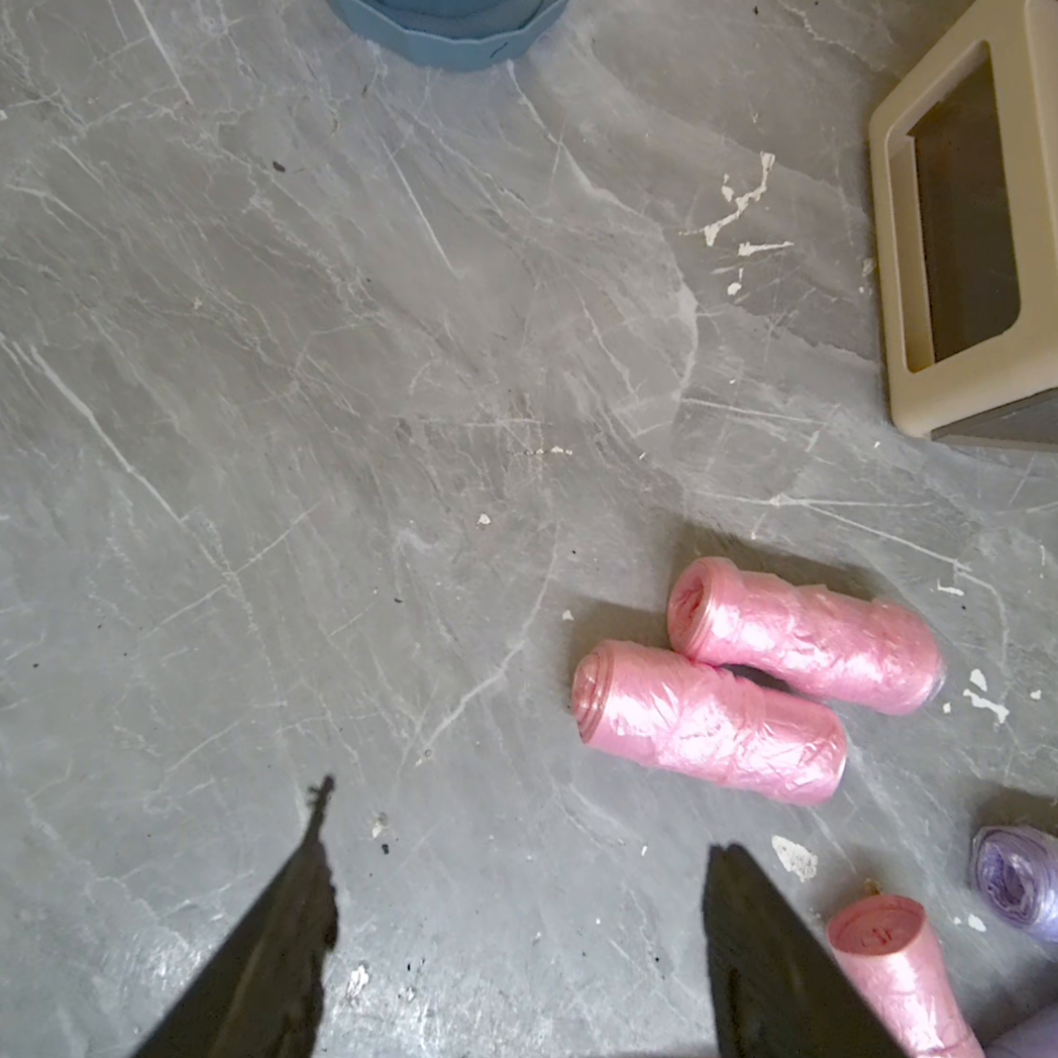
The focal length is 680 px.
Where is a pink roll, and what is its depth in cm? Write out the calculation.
Location: (669, 713)
Edge pixels: (573, 686), (845, 757)
Size in pixels = √((845 - 573)² + (757 - 686)²) = 281 px
Real size ≈ 10.4 cm
Distance = focal length × real size / size in pixels = 680 × 10.4 / 281 = 25.2 cm
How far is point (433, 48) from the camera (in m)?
0.294
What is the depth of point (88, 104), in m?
0.273
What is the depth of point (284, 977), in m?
0.076
